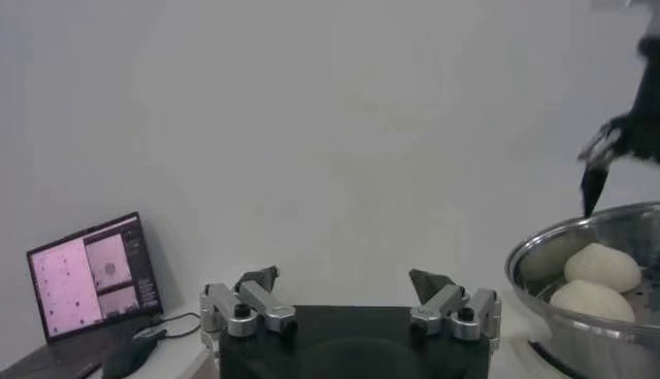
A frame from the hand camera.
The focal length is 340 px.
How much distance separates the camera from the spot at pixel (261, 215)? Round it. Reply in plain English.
The camera is 31 inches from the spot at pixel (261, 215).
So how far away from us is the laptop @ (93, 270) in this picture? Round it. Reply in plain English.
Looks like 33 inches.
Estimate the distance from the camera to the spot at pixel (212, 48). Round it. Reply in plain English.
30 inches from the camera.
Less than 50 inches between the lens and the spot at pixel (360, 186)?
yes
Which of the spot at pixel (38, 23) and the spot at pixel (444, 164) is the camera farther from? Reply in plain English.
I think the spot at pixel (38, 23).
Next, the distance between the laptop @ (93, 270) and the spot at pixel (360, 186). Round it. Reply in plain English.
The distance is about 28 inches.
